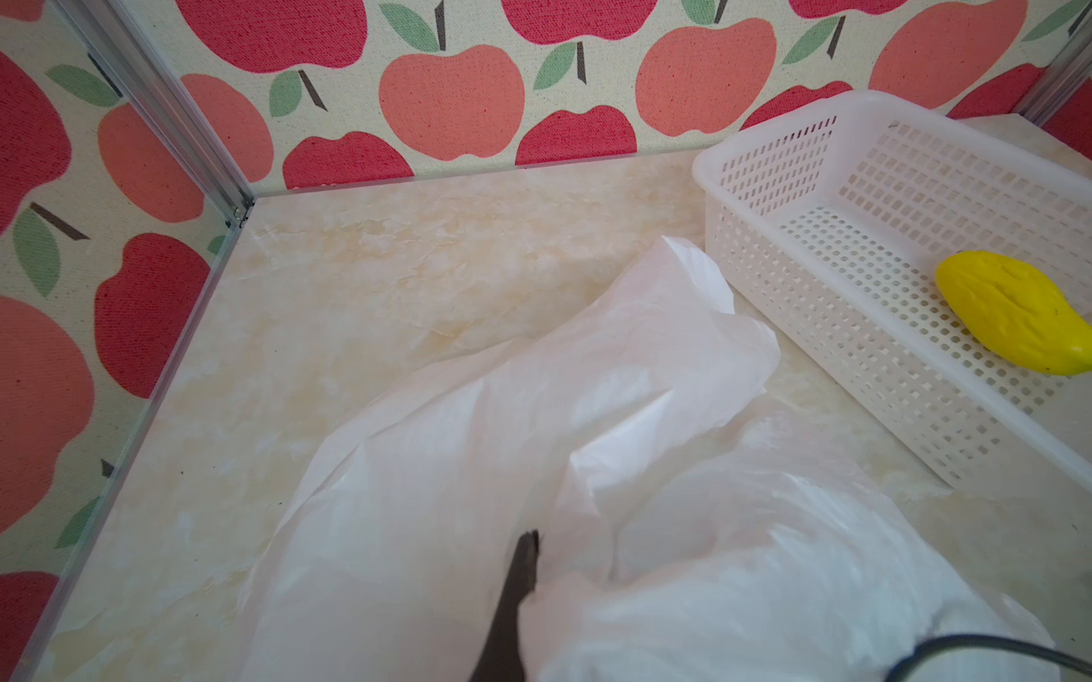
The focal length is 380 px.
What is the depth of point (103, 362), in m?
0.375
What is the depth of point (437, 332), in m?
0.393
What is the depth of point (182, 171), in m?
0.493
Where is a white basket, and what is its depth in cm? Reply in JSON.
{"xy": [855, 188], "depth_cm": 42.3}
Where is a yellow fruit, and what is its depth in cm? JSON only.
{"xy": [991, 280], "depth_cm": 33.5}
